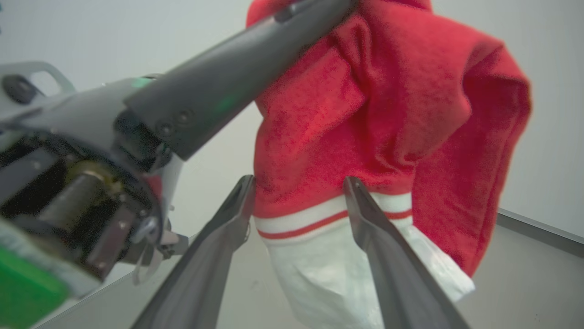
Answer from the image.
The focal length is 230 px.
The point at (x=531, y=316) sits 47.5 centimetres from the camera.
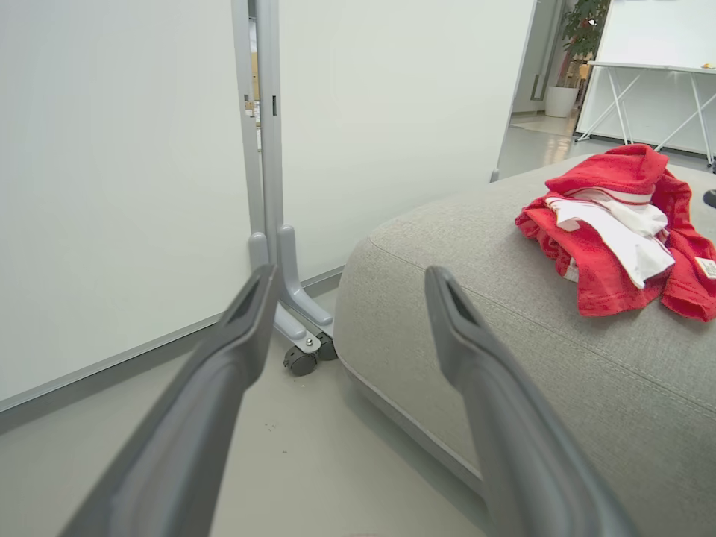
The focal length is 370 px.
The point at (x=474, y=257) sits 46.3 centimetres from the camera.
